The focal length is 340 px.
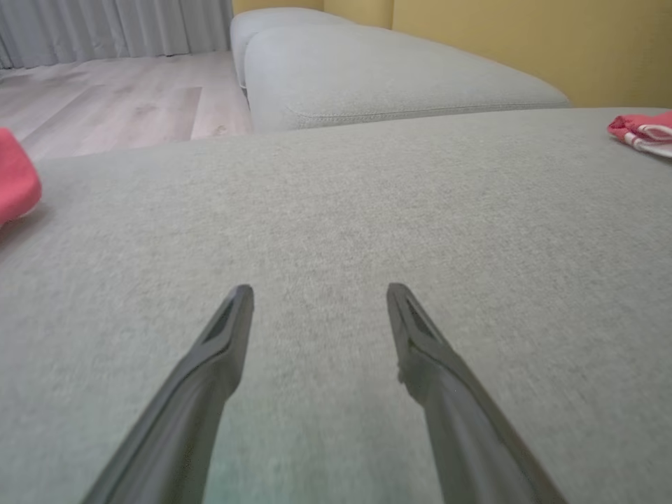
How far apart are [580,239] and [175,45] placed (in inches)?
149.01

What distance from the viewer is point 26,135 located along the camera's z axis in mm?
1432

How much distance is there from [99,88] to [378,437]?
2725 mm

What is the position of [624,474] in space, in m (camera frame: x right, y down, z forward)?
(0.094, 0.072, 0.108)

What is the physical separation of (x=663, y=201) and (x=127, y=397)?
12.77 inches

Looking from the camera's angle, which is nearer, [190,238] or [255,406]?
[255,406]

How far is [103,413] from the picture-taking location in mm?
113

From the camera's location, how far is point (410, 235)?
0.630ft

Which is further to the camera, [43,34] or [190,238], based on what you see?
[43,34]

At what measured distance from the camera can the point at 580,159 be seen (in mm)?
274

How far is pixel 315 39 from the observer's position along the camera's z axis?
0.969m

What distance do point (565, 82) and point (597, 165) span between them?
1.946 feet

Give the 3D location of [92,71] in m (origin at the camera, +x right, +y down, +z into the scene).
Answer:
(-1.884, -1.410, 2.556)

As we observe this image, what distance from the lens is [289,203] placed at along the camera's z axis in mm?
218

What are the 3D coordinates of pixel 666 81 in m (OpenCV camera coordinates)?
(0.574, -0.297, 0.603)

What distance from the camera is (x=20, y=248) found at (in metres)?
0.183

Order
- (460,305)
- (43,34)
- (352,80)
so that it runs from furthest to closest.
1. (43,34)
2. (352,80)
3. (460,305)

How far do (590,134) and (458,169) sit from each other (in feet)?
0.565

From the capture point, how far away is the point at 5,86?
223.7 centimetres

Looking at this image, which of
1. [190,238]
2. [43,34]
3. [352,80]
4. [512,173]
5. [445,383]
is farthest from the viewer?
[43,34]

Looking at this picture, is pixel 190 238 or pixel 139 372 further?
pixel 190 238

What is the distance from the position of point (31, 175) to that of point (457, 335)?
0.264 metres

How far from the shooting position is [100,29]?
2861mm
